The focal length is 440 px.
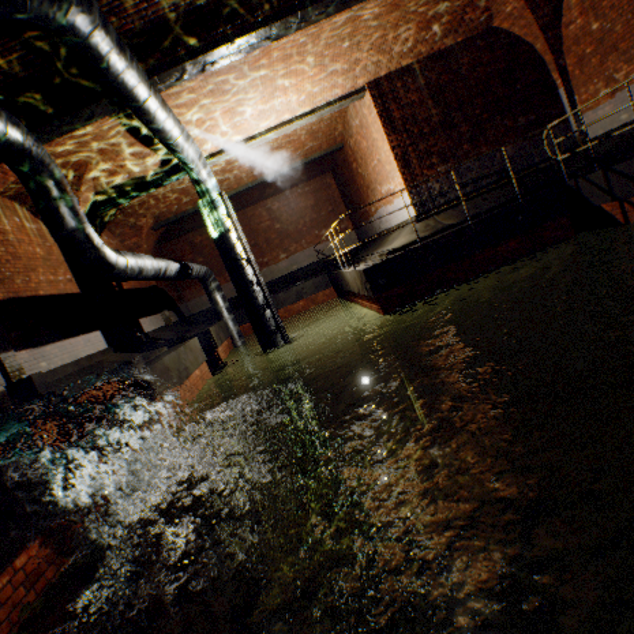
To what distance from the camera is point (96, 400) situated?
6.49m

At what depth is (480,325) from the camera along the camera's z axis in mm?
10499

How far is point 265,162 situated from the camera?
16037mm

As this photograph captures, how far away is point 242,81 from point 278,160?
6.79 meters

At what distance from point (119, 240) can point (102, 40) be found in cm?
1173

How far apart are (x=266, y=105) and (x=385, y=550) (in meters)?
10.5

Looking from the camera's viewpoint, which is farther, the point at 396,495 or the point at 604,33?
the point at 604,33

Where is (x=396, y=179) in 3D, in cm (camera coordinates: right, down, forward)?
(225, -394, 1278)

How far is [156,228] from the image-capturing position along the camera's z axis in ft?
55.7

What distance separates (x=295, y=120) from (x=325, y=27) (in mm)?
3439

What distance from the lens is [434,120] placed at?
12.2m

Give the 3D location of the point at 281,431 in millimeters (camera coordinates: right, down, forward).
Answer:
(-1342, 4289, 16095)

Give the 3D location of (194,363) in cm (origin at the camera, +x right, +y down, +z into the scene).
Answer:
(-307, 117, 1072)

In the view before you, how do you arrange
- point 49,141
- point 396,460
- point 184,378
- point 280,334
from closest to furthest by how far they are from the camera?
point 49,141
point 184,378
point 396,460
point 280,334

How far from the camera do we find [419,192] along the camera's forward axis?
40.6 feet

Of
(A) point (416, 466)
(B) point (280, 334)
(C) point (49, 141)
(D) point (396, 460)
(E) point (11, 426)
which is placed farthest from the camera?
(B) point (280, 334)

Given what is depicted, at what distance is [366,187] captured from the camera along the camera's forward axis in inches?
648

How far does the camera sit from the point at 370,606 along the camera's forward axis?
724 centimetres

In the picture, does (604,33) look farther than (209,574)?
Yes

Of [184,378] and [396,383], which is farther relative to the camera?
[396,383]

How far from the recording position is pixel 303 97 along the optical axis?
11.4 metres

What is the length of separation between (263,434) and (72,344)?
293 inches

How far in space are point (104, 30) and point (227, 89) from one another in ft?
14.8
